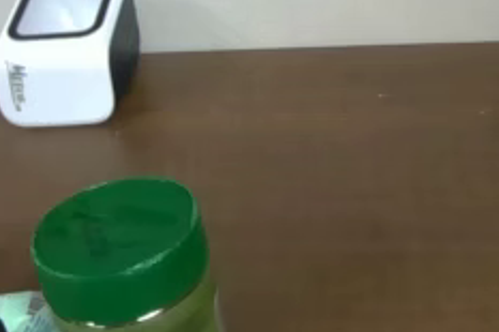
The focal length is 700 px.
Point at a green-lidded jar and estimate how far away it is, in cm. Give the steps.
Location: (121, 247)
Opposite edges: (58, 323), (210, 279)
Size in pixels = √((210 − 58)² + (323 − 279)²) = 158 px
Real size ≈ 5.9 cm
Depth = focal length × real size / size in pixels = 700 × 5.9 / 158 = 26.1 cm
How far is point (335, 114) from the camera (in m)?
0.529
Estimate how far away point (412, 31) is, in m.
0.637
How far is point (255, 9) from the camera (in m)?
0.635
